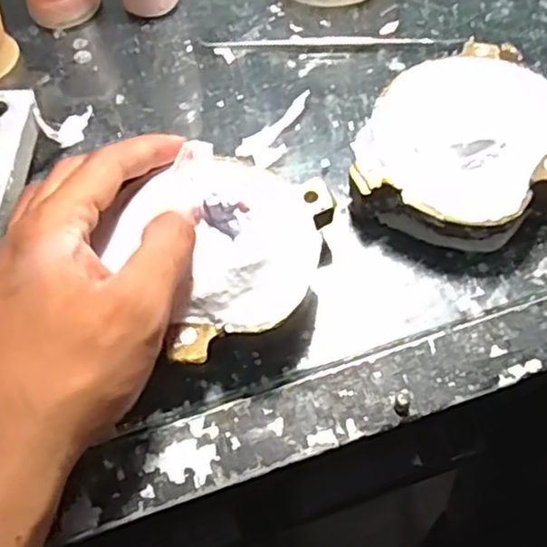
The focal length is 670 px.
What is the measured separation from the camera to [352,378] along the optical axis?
11.79 inches

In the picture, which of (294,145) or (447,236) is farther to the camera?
(294,145)

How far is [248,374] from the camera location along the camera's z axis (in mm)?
304

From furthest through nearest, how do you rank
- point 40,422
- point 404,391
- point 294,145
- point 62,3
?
point 62,3 → point 294,145 → point 404,391 → point 40,422

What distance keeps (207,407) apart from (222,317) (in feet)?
0.140

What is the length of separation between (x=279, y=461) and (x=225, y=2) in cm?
28.4

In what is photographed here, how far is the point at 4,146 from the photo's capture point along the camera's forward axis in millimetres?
320

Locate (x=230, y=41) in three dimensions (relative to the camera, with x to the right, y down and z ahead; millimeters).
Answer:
(-26, -141, 401)

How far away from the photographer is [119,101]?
0.383 meters

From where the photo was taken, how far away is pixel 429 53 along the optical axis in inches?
15.37

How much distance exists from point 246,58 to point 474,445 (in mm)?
272

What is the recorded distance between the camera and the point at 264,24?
0.406 meters

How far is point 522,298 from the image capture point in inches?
12.29

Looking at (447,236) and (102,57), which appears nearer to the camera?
(447,236)

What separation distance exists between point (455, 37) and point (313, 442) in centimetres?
25.4

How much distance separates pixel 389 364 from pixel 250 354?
2.46 inches

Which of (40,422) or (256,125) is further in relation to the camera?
(256,125)

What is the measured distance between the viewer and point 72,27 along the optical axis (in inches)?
16.43

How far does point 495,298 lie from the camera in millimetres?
313

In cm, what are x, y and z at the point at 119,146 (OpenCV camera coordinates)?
(-6.6, -5.5, 29.2)

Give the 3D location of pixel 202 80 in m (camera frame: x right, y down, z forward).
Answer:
(-0.041, -0.113, 0.388)

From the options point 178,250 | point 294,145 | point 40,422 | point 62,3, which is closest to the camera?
point 40,422

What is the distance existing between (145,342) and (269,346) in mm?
72
